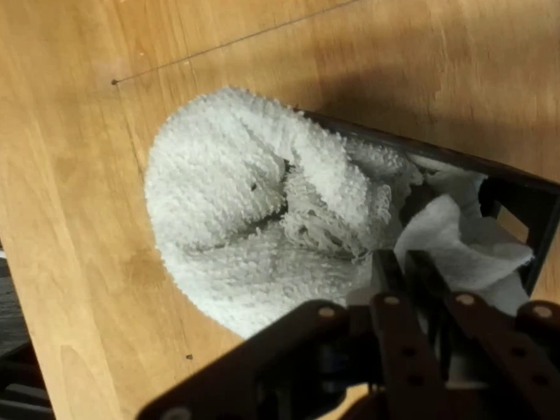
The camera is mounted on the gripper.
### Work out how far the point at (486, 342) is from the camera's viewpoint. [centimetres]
~9.7 cm

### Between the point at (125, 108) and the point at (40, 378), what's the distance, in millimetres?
~992 mm

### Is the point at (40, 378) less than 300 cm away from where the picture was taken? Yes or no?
yes

